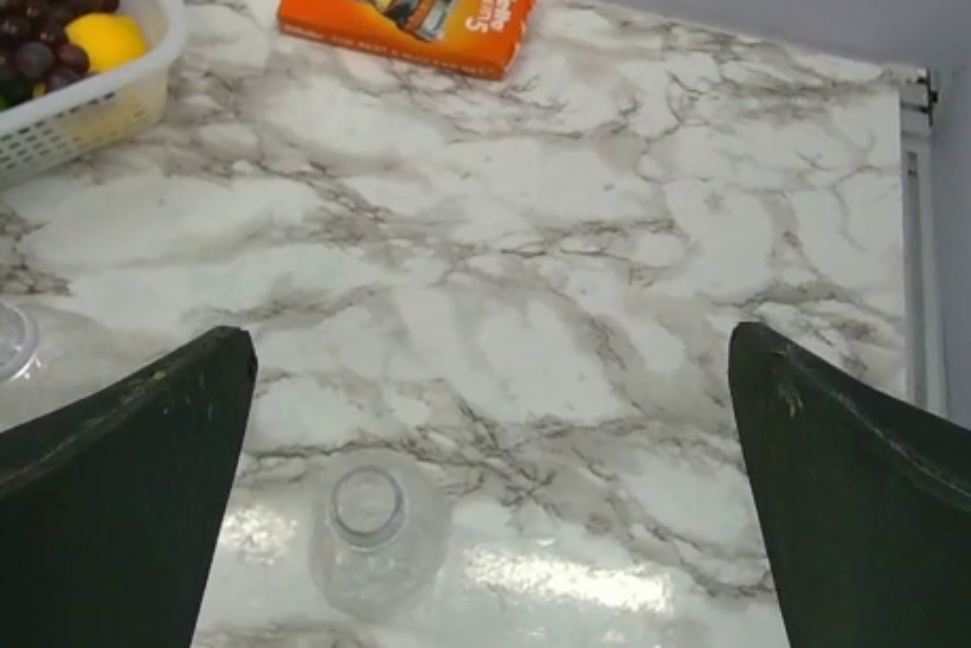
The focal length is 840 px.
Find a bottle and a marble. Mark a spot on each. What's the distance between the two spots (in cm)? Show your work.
Bottle: pixel (380, 516), depth ~ 49.5 cm
Marble: pixel (488, 280), depth ~ 56.9 cm
Difference in the image plane ~ 14.9 cm
Depth difference = 56.9 - 49.5 = 7.4 cm
Total distance = sqrt(difference in the image plane**2 + depth difference**2) = sqrt(14.9**2 + 7.4**2) = 16.6 cm
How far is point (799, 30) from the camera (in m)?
0.68
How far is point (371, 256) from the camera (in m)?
0.57
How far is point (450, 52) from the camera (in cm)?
62.7
